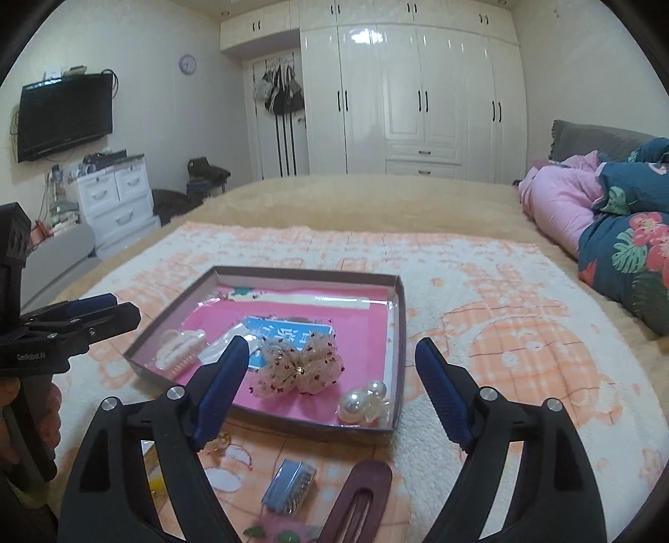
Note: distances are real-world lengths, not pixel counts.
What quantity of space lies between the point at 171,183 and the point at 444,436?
247.8 cm

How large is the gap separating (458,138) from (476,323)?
2.503 m

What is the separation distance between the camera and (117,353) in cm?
25.9

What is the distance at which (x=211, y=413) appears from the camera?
7.1 cm

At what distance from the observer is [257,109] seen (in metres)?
2.760

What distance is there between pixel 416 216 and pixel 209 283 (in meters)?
0.589

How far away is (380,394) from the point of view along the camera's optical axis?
0.629 feet

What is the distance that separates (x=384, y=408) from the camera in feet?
0.603

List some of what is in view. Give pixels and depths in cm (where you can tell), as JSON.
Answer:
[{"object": "shallow pink-lined box", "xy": [402, 309], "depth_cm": 29.3}, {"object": "pearl clip", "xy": [368, 403], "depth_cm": 18.5}, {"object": "sheer beaded bow", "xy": [299, 370], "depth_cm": 22.0}, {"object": "wardrobe", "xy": [410, 105], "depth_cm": 201.4}, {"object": "blue comb clip", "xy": [291, 487], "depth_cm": 12.5}, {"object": "dark red snap clip", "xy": [360, 501]}]

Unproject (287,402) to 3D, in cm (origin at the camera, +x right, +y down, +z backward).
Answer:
(-4.2, 12.0, -21.9)

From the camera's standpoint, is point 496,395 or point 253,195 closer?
point 496,395

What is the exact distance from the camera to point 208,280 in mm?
386

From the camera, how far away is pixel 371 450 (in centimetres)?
17.4

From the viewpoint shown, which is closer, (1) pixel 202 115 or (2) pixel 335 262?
(2) pixel 335 262

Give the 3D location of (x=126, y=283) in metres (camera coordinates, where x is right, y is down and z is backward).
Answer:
(-0.446, 0.020, -0.426)

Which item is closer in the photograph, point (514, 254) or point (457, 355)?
point (457, 355)

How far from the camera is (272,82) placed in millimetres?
2504

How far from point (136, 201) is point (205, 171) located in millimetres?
966
